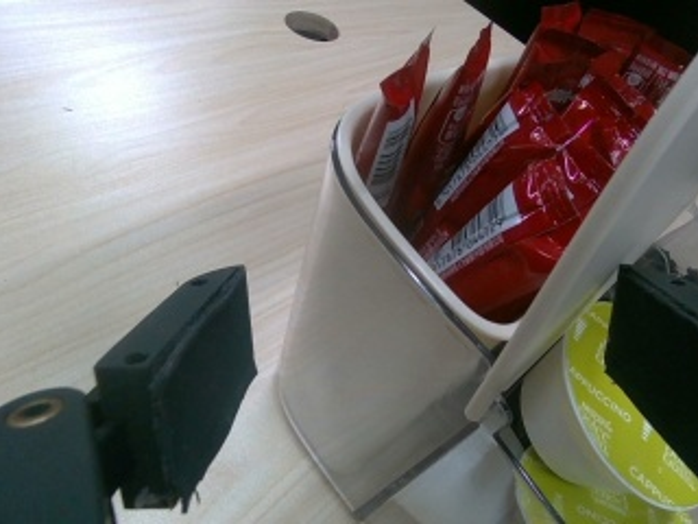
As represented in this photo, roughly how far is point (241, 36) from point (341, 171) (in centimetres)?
33.1

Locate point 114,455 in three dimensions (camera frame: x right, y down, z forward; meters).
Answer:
(-0.030, 0.025, 0.063)

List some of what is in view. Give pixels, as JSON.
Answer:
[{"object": "lid", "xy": [672, 164]}]

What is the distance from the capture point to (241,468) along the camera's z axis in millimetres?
194

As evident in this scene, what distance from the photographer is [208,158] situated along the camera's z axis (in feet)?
0.963

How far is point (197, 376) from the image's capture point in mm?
75

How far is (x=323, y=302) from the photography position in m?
0.142

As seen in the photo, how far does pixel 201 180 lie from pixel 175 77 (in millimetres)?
100

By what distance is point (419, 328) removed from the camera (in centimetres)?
10.6

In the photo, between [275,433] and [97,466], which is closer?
[97,466]

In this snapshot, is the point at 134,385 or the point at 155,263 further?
the point at 155,263

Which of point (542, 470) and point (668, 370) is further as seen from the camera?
point (542, 470)

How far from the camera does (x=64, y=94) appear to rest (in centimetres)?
29.5

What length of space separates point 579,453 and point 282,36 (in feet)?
1.282

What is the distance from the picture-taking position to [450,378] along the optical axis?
10.4 cm

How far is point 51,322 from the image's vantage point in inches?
8.32

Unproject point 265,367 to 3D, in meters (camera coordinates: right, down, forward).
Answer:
(-0.038, 0.049, 0.222)

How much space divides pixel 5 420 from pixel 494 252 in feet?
0.303
